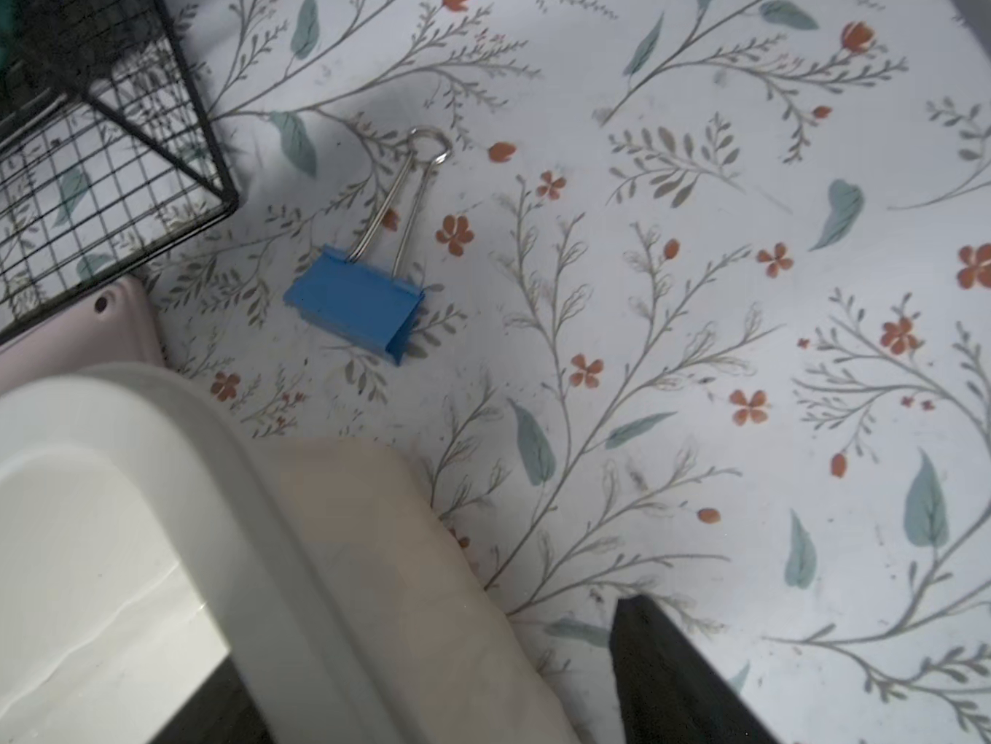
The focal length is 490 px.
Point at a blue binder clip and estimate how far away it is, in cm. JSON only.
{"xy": [351, 299], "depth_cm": 20.8}
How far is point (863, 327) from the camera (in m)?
0.186
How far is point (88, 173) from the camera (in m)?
0.256
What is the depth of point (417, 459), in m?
0.214
